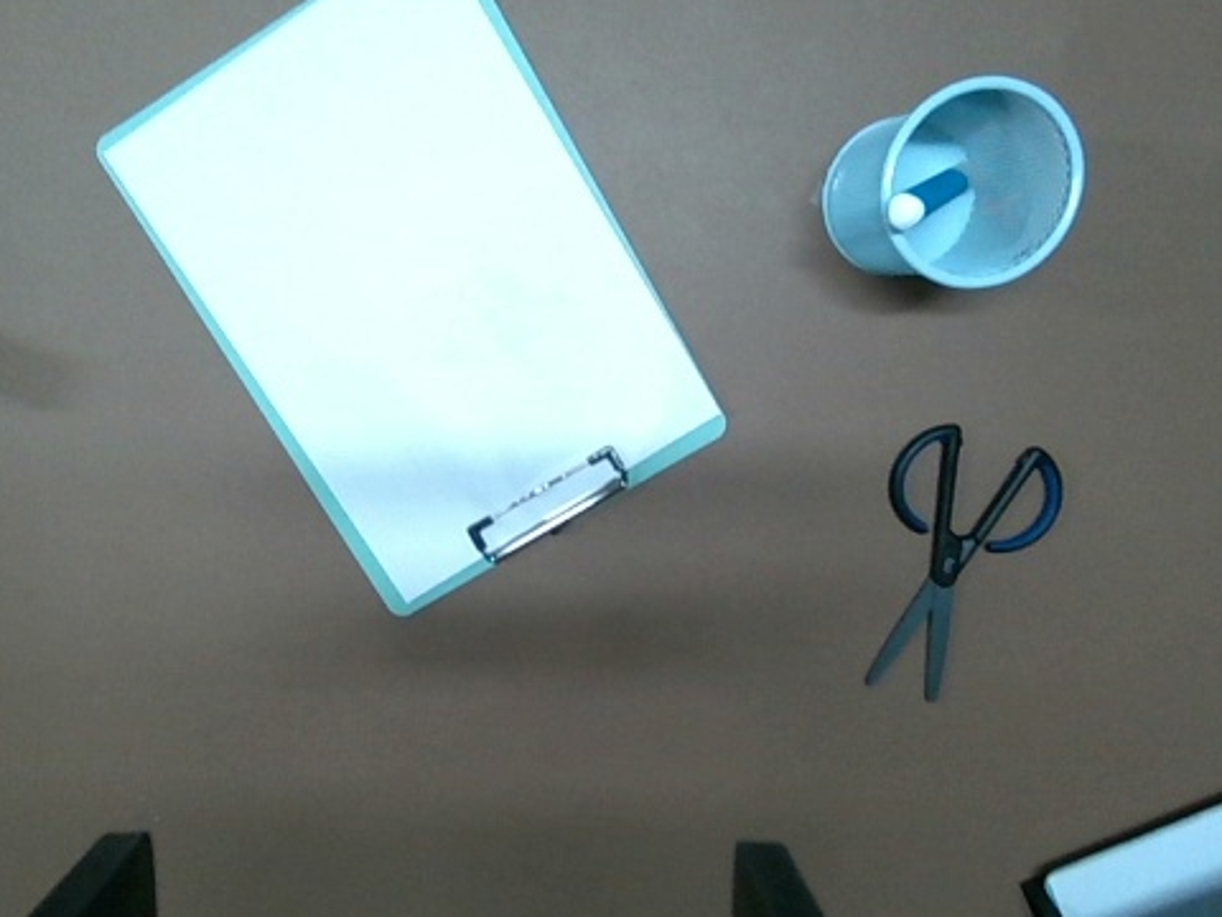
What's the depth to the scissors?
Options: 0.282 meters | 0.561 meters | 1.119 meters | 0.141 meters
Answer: 0.561 meters
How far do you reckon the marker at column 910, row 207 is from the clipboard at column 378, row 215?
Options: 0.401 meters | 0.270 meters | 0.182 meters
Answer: 0.270 meters
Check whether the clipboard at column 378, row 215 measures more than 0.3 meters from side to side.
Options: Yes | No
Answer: No
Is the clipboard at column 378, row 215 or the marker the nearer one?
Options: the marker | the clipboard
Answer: the marker
